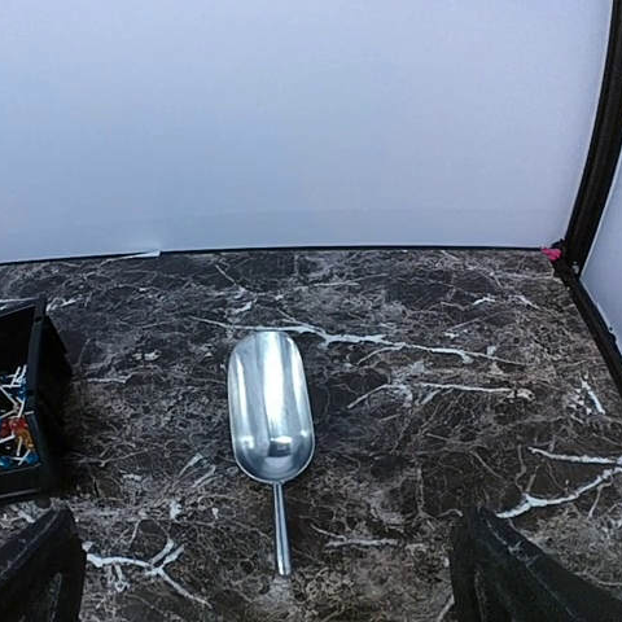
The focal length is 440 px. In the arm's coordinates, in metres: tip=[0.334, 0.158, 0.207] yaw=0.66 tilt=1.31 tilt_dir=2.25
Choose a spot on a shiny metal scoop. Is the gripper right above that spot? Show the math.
Shiny metal scoop: at (272, 433)
Where the gripper would land: below the picture
Error right in the picture: about -0.010 m
Error up in the picture: about 0.132 m
Picture right, in the arm's axes = (cos(yaw), sin(yaw)) = (cos(0.66), sin(0.66)) = (0.790, 0.613)
Picture up, in the arm's axes = (-sin(yaw), cos(yaw)) = (-0.613, 0.790)
Move = error right * picture right + error up * picture up = -0.010 * (0.790, 0.613) + 0.132 * (-0.613, 0.790) = (-0.089, 0.098) m
New position = tip + move = (0.334, 0.158) + (-0.089, 0.098) = (0.245, 0.256) m
Length of the move = sqrt((-0.089)^2 + 0.098^2) = 0.132 m
Lined up (within 0.02 m)? 0.132 >= 0.02, so no
